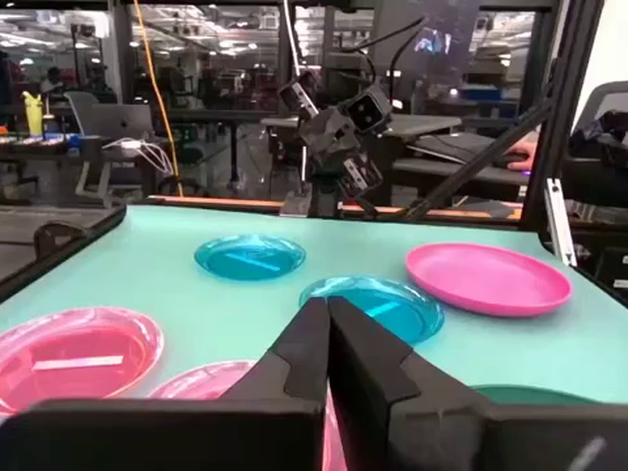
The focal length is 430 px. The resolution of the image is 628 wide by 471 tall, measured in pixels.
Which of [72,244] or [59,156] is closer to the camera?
[72,244]

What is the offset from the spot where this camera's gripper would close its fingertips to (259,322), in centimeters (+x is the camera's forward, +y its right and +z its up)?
(33.0, -6.0, -7.1)

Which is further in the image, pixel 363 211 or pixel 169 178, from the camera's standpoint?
pixel 169 178

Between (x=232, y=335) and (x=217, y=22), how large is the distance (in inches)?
141.57

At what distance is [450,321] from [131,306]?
349 mm

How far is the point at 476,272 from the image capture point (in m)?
0.59

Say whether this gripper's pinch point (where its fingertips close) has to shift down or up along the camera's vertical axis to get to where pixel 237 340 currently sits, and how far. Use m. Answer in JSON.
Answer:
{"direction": "down", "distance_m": 0.082}

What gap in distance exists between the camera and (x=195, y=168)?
3491mm

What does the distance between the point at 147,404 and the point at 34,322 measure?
45.3cm

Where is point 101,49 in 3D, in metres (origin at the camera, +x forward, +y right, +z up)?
(3.297, -1.722, 1.508)

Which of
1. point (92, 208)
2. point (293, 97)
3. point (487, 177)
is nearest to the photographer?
point (293, 97)

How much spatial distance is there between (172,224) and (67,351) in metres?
0.36

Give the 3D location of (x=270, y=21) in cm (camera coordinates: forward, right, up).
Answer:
(346.1, -36.7, 175.5)

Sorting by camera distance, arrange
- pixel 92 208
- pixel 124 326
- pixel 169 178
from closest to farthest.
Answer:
pixel 124 326
pixel 169 178
pixel 92 208

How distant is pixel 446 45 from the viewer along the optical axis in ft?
4.17

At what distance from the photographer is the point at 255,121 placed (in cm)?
346.8

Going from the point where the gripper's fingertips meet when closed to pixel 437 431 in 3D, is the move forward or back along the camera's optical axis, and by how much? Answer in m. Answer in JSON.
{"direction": "back", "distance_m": 0.063}

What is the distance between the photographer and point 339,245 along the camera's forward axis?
66.4 cm

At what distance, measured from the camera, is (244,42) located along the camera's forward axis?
11.402 ft

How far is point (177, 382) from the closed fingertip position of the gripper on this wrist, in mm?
265

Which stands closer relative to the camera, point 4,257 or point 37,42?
point 4,257

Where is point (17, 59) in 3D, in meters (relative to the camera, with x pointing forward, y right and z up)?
(3.234, -2.394, 1.422)

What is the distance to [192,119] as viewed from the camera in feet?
11.20

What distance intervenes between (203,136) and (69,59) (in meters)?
1.24

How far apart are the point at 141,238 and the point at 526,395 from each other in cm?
54.4

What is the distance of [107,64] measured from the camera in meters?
3.34

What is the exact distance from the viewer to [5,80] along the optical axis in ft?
10.68
